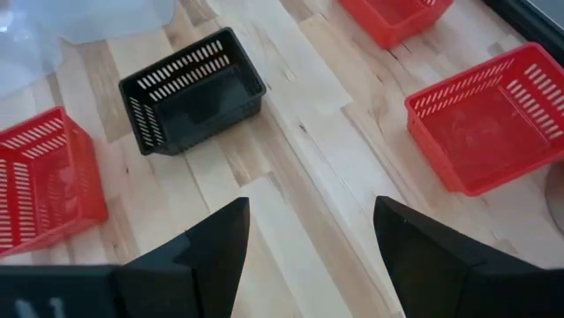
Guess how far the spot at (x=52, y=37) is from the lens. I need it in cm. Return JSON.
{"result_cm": 48.3}
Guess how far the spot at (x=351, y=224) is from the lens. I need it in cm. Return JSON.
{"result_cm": 31.3}
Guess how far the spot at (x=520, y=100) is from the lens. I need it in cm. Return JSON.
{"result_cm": 32.4}
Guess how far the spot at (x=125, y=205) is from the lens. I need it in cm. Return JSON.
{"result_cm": 35.7}
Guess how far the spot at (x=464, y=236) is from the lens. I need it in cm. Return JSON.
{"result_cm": 7.2}
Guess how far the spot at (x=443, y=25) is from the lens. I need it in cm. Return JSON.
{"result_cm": 37.9}
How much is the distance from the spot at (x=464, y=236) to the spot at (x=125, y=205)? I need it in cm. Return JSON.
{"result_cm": 37.6}
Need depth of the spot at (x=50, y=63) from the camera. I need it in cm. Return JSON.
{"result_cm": 46.2}
